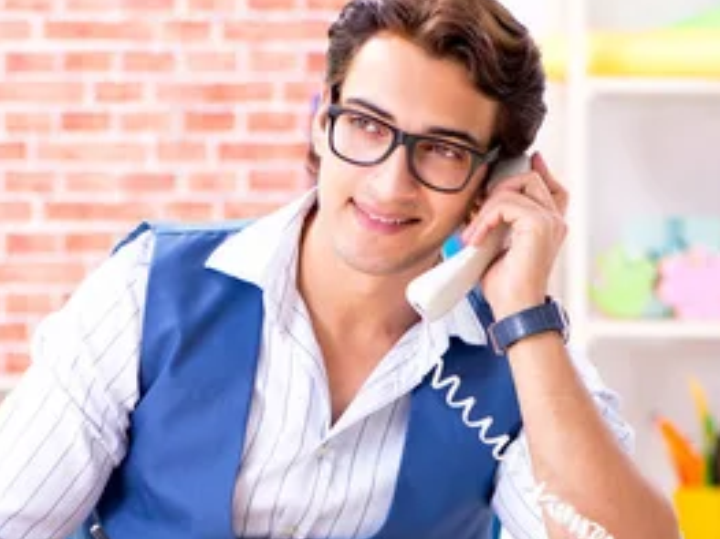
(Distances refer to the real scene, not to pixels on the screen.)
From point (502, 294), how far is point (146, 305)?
41 cm

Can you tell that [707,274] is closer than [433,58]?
No

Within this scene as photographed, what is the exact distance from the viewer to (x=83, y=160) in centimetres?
460

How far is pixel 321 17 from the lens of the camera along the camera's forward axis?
15.3 ft

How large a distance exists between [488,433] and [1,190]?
2.26 m

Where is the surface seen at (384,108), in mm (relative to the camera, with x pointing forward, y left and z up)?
(2379, -26, 171)

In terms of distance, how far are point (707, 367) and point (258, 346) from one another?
2.25 metres

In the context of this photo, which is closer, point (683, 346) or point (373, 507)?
point (373, 507)

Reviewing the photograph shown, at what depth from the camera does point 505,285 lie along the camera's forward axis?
94.1 inches

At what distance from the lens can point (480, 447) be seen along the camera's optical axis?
2.52 m

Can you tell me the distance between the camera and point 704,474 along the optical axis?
172 inches

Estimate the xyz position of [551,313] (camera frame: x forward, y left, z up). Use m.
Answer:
(2.39, -0.20, -0.05)

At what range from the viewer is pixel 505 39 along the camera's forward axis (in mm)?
2411

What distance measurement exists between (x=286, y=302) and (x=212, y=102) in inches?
84.2

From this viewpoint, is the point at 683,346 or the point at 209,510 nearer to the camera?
the point at 209,510

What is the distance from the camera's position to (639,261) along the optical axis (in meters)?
4.35

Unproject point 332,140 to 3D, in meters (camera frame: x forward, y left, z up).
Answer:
(2.43, 0.03, 0.14)

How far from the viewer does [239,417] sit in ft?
8.10

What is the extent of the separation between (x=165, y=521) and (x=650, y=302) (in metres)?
2.04

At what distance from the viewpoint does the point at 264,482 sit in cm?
248

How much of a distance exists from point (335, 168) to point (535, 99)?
234mm
